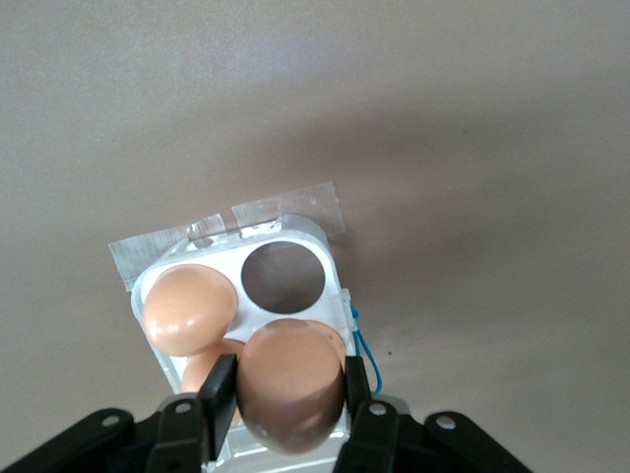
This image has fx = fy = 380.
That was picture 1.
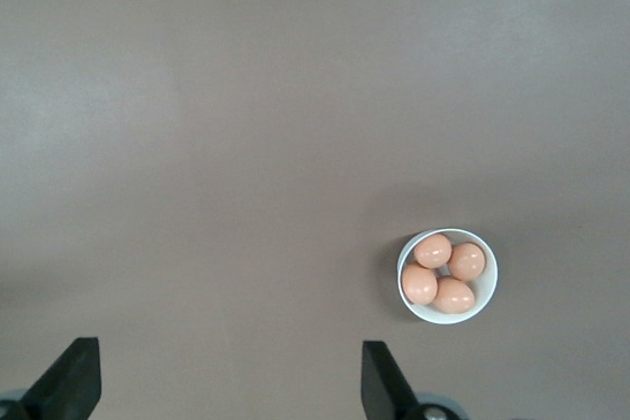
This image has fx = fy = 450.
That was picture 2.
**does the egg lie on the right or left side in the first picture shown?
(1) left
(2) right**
1

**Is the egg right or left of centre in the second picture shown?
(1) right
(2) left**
1

